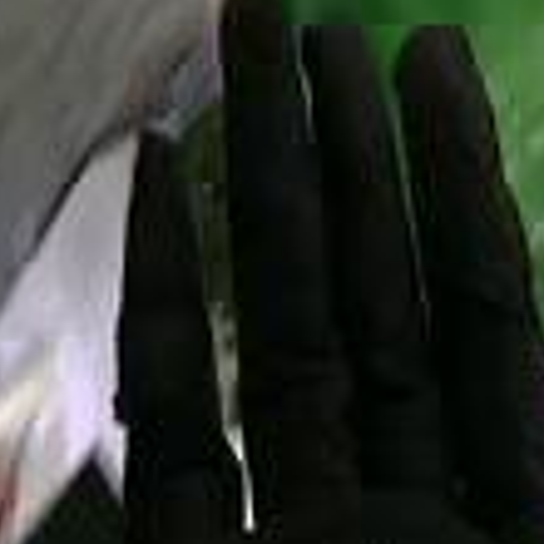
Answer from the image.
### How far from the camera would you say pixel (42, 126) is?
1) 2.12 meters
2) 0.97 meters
1) 2.12 meters

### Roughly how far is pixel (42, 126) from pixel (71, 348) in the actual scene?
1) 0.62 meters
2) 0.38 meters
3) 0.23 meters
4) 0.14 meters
1) 0.62 meters

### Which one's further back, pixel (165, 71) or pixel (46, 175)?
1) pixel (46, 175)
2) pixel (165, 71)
2) pixel (165, 71)

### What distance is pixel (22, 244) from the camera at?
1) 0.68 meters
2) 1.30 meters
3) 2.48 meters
3) 2.48 meters

